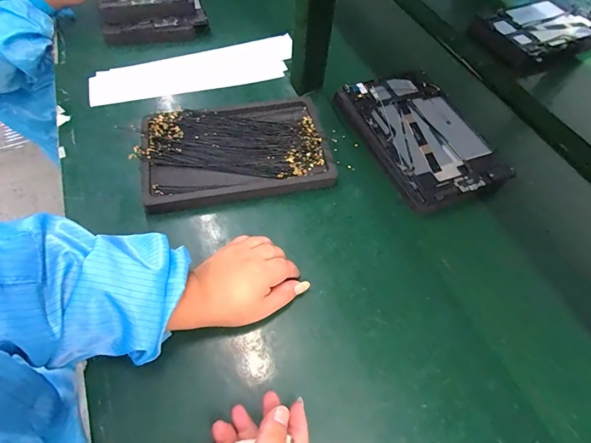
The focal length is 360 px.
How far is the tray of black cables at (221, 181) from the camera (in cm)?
49.3
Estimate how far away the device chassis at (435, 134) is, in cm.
53.7
